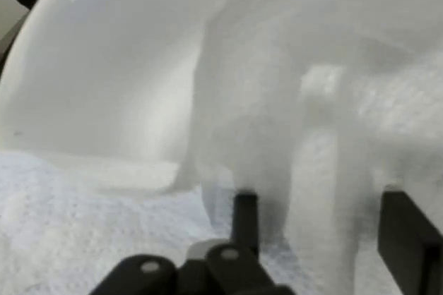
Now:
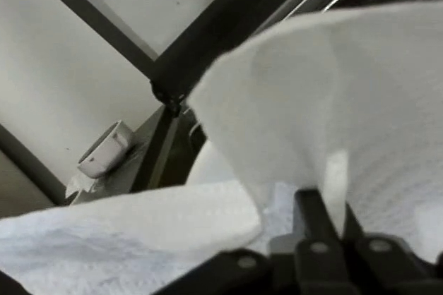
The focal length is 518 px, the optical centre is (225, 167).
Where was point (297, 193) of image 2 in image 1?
moved
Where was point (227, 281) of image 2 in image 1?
on the gripper
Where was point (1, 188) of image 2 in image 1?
out of view
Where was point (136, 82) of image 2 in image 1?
out of view
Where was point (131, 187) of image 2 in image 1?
out of view
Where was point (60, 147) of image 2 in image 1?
out of view
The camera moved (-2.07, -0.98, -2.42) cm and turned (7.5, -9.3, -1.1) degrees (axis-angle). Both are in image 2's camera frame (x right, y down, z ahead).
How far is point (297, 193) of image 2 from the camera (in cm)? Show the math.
Match in image 1: it moved, so can't triangulate
Estimated depth ≈ 16.7 cm
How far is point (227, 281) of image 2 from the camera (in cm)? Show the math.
Match in image 1: it moves with the camera, so can't triangulate
Estimated depth ≈ 11.2 cm
